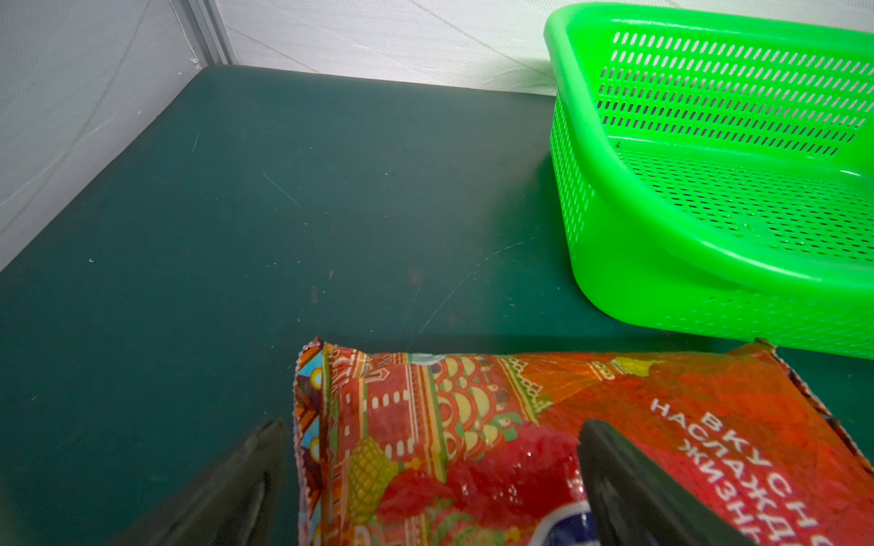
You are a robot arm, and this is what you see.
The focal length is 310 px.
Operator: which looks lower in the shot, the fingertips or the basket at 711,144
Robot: In the shot, the fingertips appear lower than the basket at 711,144.
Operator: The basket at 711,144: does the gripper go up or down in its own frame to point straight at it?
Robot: In the end effector's frame, pointing straight at the basket at 711,144 requires the gripper to move up.
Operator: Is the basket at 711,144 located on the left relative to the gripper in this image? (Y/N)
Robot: N
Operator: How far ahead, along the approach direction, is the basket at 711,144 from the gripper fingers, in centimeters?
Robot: The forward distance from the fingertips along the gripper's axis to the basket at 711,144 is 25.2 centimeters.
